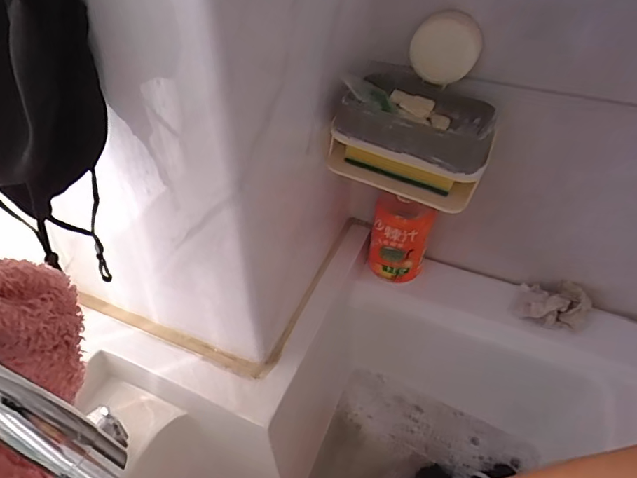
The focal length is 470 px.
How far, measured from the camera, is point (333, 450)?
56.7 cm

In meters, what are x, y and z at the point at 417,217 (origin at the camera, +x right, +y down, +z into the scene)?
(0.099, -0.022, 0.485)

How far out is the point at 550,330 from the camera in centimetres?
50.4

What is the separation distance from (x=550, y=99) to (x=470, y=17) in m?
0.09

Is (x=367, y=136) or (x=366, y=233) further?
(x=366, y=233)

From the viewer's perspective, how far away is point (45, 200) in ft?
1.00

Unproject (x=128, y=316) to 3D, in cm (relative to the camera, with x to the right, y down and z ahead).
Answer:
(-20.4, 8.3, 49.2)

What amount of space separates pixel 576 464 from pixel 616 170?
0.25m

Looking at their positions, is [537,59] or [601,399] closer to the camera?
[537,59]

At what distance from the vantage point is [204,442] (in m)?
0.48

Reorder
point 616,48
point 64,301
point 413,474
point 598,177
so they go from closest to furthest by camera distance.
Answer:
point 64,301 < point 616,48 < point 598,177 < point 413,474

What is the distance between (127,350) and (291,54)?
0.32 meters

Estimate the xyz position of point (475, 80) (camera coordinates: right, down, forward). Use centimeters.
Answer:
(13.4, -13.6, 41.8)

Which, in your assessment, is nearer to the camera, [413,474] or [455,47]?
[455,47]

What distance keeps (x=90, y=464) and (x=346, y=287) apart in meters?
0.38

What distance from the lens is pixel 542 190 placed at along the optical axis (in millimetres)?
479

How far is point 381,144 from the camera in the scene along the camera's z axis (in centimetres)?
38.7

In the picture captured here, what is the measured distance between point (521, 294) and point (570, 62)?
0.829 ft

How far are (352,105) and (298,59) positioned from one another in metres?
0.07

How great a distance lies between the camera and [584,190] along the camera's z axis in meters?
0.46

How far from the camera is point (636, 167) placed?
0.42 m

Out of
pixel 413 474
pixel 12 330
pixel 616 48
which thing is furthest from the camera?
pixel 413 474

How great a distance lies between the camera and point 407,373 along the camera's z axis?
0.59 meters
